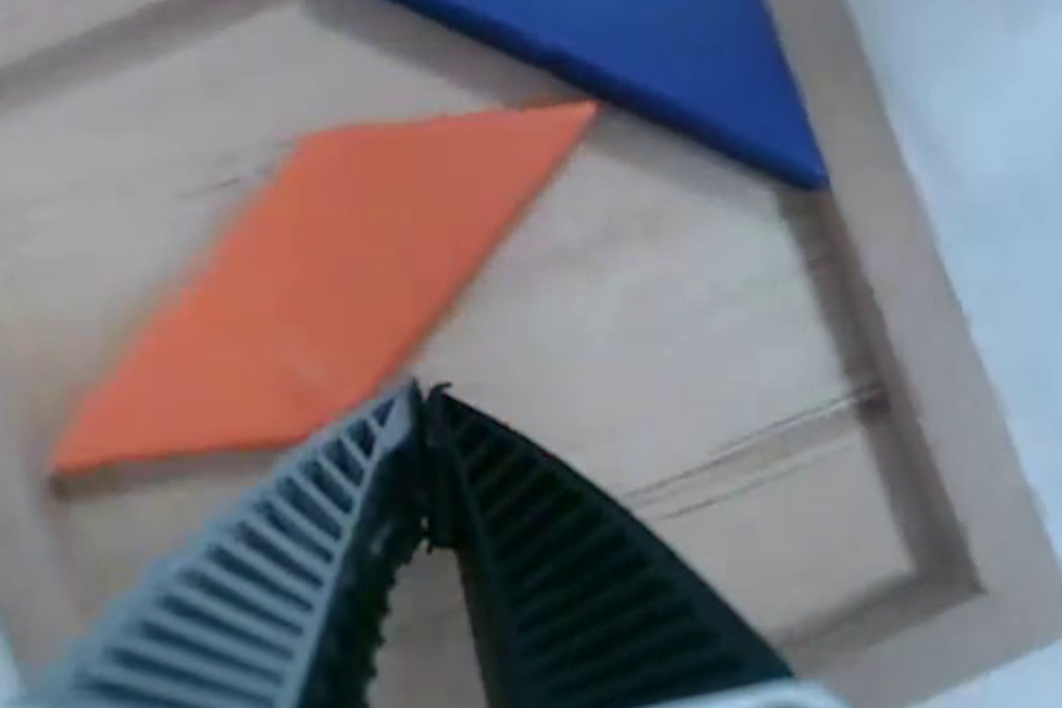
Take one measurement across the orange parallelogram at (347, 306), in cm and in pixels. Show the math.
Actual span ≈ 2.7 cm
Endpoints: (240, 213), (407, 358)
Span in the image = √((407 - 240)² + (358 - 213)²) = 221 px
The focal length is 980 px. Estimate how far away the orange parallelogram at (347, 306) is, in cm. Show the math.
Distance from the camera = focal length · actual span / span in the image = 980 · 2.7 / 221 = 12.0 cm
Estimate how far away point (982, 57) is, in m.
0.128
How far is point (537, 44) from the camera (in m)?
0.116
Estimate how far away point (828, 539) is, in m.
0.125
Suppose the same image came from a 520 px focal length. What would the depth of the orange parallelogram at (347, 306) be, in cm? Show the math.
Distance from the camera = focal length · actual span / span in the image = 520 · 2.7 / 221 = 6.4 cm
